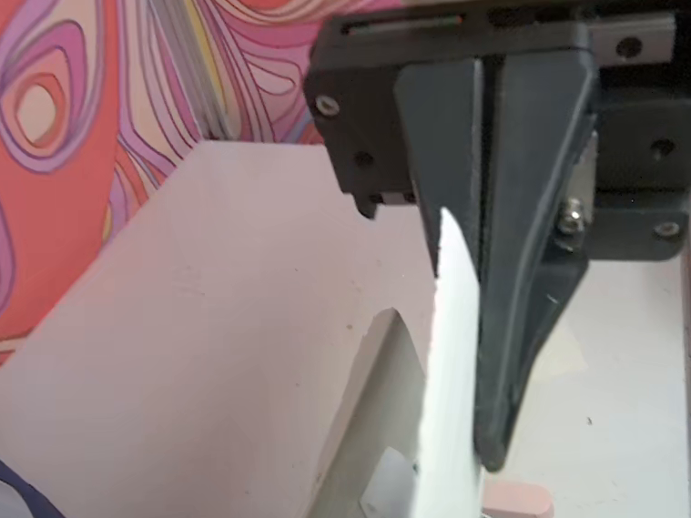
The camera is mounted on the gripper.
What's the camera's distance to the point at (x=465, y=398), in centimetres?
roughly 11.0 cm
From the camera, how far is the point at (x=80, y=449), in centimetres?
roughly 60.9 cm
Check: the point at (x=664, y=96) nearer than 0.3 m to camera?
yes
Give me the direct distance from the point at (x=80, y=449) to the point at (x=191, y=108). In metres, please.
roughly 0.555 m
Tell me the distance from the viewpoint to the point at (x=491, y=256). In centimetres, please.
roughly 12.3 cm
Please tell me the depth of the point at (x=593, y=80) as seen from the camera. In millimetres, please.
roughly 132 mm
